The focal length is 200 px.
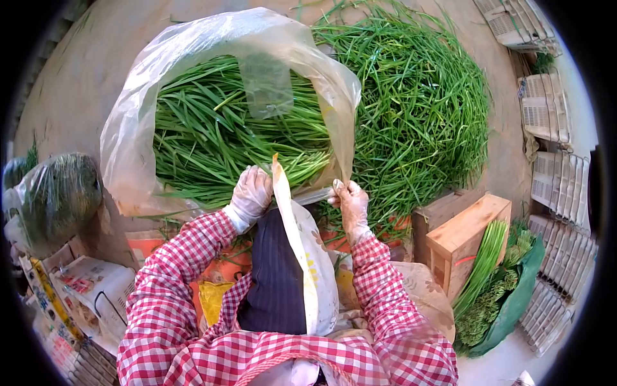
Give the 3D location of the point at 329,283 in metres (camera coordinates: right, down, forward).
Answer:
(0.035, 0.118, 0.243)

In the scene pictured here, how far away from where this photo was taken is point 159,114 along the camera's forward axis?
0.334 m

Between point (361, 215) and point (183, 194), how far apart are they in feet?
1.283

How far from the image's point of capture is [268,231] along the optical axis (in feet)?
1.026

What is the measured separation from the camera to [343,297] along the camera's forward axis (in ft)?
1.417

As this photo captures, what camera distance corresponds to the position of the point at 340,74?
0.369 metres

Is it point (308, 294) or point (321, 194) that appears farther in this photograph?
point (321, 194)

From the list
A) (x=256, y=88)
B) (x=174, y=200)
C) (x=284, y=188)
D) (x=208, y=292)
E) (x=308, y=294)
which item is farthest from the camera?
(x=208, y=292)

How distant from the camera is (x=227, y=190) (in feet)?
1.332

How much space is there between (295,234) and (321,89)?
0.884ft

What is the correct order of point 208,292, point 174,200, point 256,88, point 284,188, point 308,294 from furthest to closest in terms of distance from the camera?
point 208,292, point 174,200, point 256,88, point 284,188, point 308,294

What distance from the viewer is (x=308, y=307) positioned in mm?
190

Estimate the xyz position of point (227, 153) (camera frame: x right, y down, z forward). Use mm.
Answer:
(-158, -86, 383)

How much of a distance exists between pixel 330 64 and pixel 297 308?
430 mm

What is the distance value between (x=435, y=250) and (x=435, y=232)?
0.178ft

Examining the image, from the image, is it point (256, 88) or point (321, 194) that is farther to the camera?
point (321, 194)

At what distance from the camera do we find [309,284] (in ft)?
0.663

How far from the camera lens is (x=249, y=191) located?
370 mm

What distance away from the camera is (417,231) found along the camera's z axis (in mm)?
628

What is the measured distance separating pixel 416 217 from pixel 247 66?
67.5 cm

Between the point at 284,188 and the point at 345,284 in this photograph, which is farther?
the point at 345,284

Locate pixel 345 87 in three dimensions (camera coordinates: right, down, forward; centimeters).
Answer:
(9.4, -23.9, 38.4)

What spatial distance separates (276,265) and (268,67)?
1.091ft
